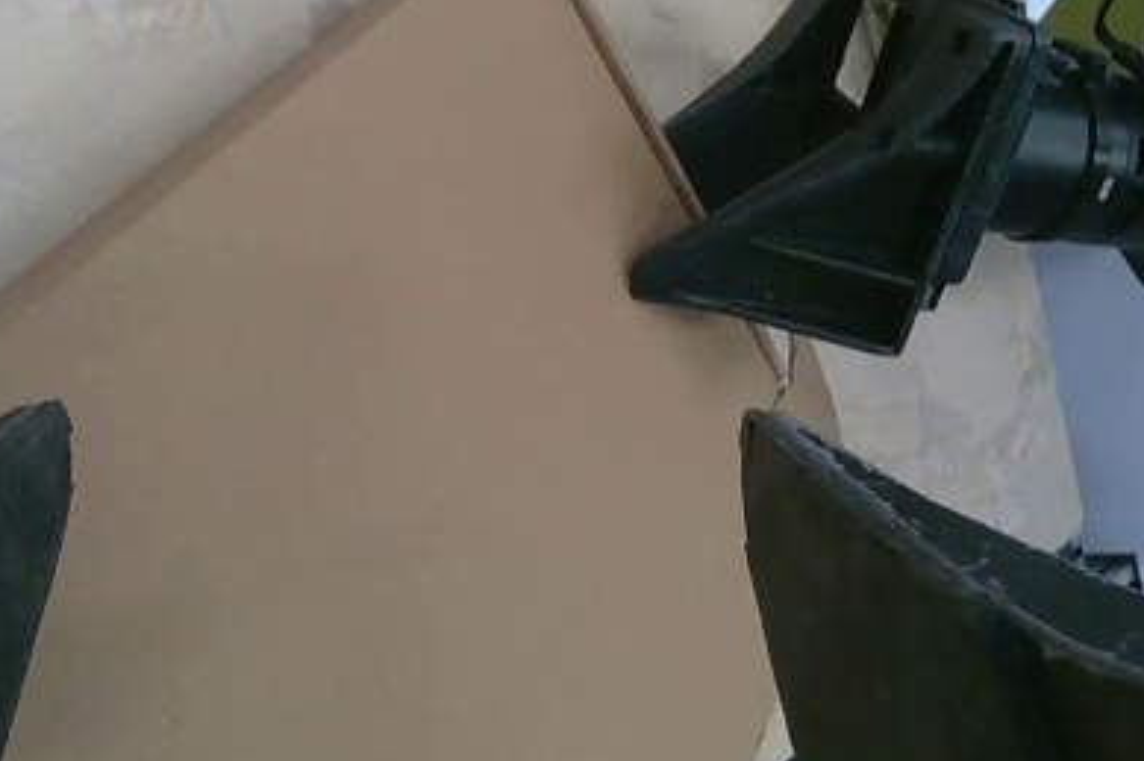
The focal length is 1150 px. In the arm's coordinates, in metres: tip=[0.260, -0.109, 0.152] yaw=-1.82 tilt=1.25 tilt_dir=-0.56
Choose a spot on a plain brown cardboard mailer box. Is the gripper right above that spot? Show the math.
Plain brown cardboard mailer box: at (401, 653)
Going straight down, the gripper lands at: (88, 467)
Error right in the image ≈ 0.077 m
Error up in the image ≈ -0.035 m
Image right, in the arm's axes = (cos(yaw), sin(yaw)) = (cos(-1.82), sin(-1.82)) = (-0.247, -0.969)
Image up, in the arm's axes = (-sin(yaw), cos(yaw)) = (0.969, -0.247)
Move = error right × image right + error up × image up = 0.077 × (-0.247, -0.969) + (-0.035) × (0.969, -0.247) = (-0.053, -0.066) m
New position = tip + move = (0.260, -0.109) + (-0.053, -0.066) = (0.207, -0.175) m
Length of the move = √((-0.053)² + (-0.066)²) = 0.085 m
Lined up (within 0.02 m)? 0.085 ≥ 0.02, so no
